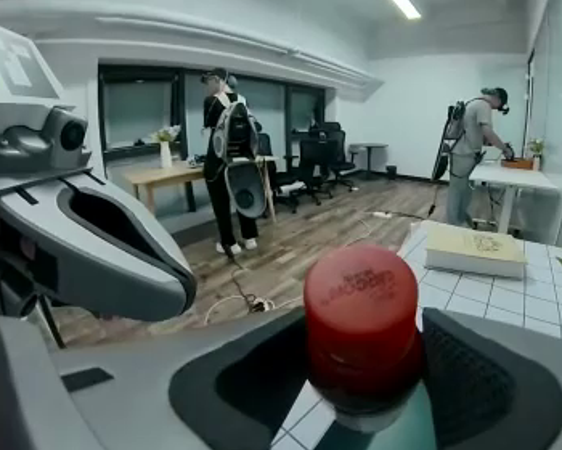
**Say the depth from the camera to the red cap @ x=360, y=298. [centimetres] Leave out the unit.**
7.3

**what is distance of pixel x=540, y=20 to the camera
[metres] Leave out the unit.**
0.985

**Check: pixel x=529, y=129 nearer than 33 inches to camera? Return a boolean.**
false

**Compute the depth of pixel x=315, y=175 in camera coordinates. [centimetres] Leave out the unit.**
331.3

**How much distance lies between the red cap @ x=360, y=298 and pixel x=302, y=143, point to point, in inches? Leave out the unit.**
119.3

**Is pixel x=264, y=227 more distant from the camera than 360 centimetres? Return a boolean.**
false

